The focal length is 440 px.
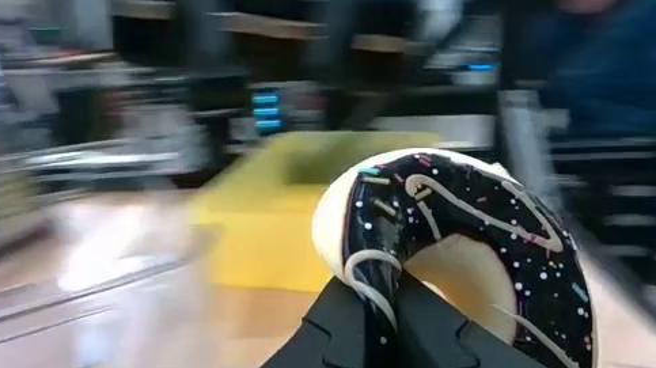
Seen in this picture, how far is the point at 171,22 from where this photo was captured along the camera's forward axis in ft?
0.87

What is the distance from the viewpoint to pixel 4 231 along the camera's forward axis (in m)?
0.41

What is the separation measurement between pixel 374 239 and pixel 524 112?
0.48 m

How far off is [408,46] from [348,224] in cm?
23.0

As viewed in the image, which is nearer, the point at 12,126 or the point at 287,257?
the point at 287,257

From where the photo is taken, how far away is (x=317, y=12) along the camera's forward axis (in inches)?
11.00

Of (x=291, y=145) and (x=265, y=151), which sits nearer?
(x=265, y=151)

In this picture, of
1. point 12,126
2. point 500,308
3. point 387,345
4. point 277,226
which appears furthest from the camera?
point 12,126

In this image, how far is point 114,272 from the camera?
0.37 metres

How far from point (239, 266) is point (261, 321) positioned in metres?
0.05

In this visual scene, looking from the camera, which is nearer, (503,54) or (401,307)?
(401,307)

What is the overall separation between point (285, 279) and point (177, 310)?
0.08 meters

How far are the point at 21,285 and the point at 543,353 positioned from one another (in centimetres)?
40.2

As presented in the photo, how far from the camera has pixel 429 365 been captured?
64 mm

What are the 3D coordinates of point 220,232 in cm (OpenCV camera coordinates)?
(-7.9, 3.6, 32.6)

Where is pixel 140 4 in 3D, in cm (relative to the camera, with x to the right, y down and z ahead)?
(-10.9, -10.4, 26.1)

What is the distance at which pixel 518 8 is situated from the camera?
18.94 inches

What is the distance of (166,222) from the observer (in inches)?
18.55

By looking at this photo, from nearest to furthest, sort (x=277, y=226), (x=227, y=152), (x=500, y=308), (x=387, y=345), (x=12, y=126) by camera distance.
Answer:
1. (x=387, y=345)
2. (x=500, y=308)
3. (x=277, y=226)
4. (x=12, y=126)
5. (x=227, y=152)

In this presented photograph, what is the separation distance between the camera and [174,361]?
0.27 meters

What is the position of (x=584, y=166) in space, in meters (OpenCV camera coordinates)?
(0.314, -0.021, 0.532)

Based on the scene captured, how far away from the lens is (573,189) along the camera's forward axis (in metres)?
0.54

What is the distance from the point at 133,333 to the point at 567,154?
0.52 metres
